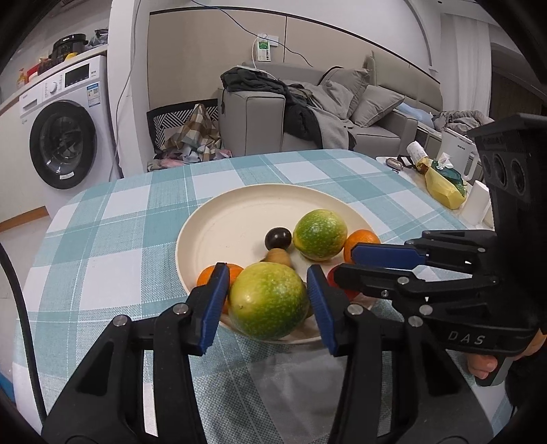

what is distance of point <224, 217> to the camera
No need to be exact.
23 centimeters

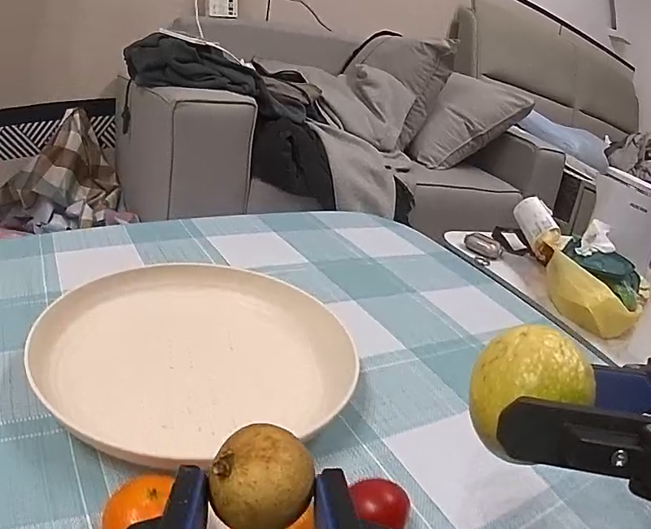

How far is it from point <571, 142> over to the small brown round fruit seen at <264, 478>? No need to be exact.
210 centimeters

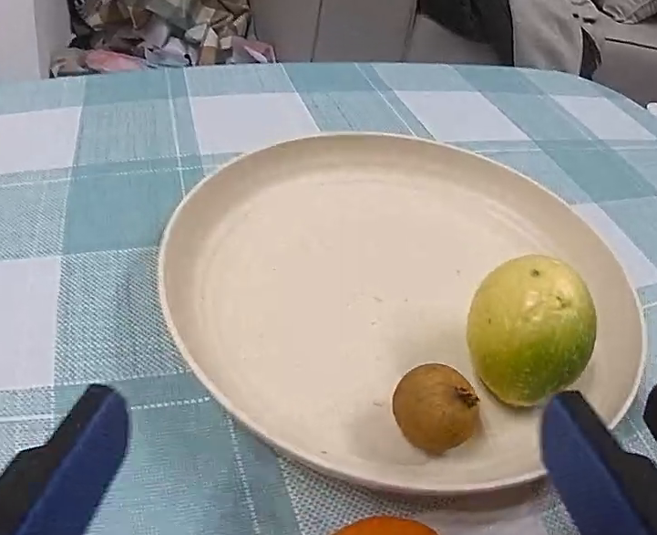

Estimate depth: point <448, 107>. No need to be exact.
39 centimeters

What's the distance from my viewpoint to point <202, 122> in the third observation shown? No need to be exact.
33 centimeters

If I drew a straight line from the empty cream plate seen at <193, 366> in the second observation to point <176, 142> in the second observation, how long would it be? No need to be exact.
74 centimeters

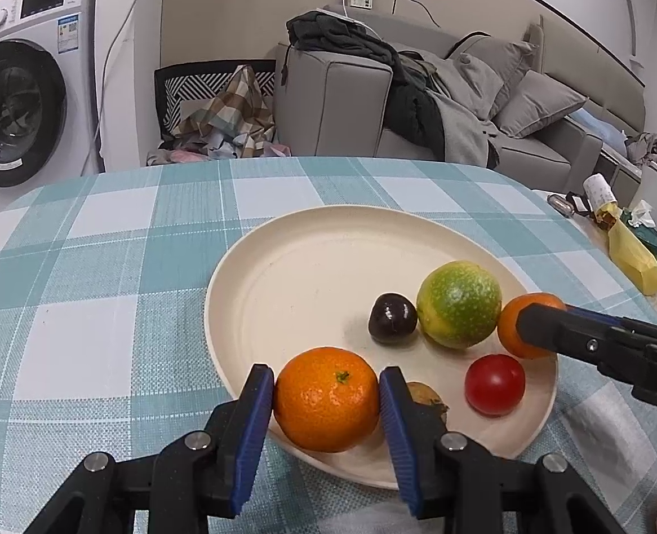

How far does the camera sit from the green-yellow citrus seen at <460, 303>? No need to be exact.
16 centimeters

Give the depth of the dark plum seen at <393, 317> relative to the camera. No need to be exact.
17 centimeters

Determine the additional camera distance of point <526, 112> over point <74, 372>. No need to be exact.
99 centimeters

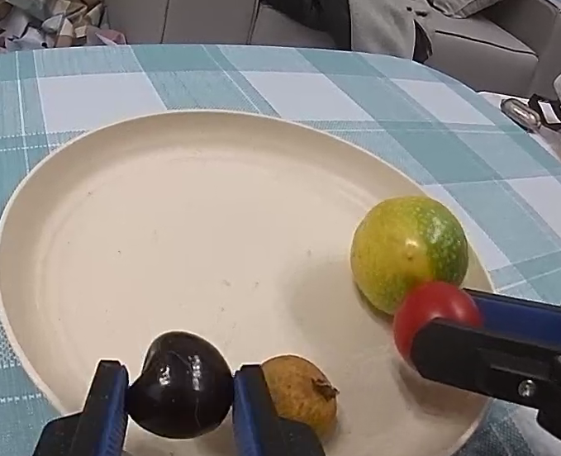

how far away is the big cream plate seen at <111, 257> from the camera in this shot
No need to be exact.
19 centimeters

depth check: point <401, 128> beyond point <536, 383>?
Yes

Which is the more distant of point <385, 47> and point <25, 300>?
Point <385, 47>

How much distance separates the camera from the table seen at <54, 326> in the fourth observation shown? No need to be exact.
16 centimeters

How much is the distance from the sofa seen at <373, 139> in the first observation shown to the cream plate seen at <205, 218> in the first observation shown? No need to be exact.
122 centimeters

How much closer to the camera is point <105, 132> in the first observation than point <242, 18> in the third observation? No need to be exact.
62 centimeters

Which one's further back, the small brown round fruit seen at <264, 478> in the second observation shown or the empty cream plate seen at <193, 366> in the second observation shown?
The empty cream plate

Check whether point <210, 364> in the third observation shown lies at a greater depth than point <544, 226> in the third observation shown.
No

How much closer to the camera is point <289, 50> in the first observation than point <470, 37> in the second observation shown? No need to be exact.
68 centimeters

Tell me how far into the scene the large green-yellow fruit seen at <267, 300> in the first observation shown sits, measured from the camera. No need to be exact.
10 centimeters

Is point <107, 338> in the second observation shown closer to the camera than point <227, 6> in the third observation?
Yes

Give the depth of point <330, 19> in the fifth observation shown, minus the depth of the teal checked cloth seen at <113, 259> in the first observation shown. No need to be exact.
75 centimeters

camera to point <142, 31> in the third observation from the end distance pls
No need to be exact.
124 centimeters

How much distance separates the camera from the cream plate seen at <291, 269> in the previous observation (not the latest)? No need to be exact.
21 centimeters

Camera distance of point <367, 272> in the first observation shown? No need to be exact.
11 centimeters

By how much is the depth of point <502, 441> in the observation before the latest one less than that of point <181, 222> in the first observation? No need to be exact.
11 centimeters

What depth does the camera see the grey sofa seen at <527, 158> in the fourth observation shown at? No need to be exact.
107 centimeters

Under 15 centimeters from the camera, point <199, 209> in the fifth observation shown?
No

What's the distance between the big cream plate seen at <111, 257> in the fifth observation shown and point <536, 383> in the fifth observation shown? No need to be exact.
16 centimeters

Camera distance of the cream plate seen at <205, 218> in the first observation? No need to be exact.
22 centimeters

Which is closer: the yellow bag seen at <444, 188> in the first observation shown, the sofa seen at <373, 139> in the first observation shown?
The yellow bag

